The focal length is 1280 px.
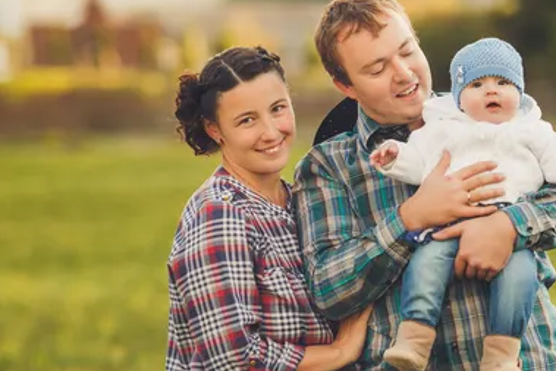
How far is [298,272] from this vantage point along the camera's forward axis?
141 inches

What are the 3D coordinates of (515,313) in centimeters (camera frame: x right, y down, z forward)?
(60, 32, 326)

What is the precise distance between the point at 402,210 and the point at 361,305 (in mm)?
297

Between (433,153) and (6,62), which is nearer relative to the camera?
(433,153)

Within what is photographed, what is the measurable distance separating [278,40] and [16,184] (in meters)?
45.7

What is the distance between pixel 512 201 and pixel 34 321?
378 inches

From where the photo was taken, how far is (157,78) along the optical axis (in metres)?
59.5

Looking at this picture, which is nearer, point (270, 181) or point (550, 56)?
point (270, 181)

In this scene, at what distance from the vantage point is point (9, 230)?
66.4 ft

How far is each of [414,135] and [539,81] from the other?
41.9 metres

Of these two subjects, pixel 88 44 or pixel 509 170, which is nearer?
pixel 509 170

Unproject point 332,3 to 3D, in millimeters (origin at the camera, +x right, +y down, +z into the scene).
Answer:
(152, -510, 3587)

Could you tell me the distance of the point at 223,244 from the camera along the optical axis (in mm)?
3458

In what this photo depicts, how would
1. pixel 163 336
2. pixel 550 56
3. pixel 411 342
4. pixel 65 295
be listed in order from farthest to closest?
pixel 550 56 → pixel 65 295 → pixel 163 336 → pixel 411 342

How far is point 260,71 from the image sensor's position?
11.9 ft

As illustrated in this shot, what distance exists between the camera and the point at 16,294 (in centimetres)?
1423

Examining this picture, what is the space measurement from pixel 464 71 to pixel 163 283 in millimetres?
11277

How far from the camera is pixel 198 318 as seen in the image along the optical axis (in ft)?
11.4

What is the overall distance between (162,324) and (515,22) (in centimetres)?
3625

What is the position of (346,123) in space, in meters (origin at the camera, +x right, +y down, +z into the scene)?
(0.21, -0.19, 3.86)

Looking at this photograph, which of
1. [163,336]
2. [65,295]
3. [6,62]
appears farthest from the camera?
[6,62]

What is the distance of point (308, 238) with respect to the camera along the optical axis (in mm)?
3527

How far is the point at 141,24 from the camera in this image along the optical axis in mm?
71820
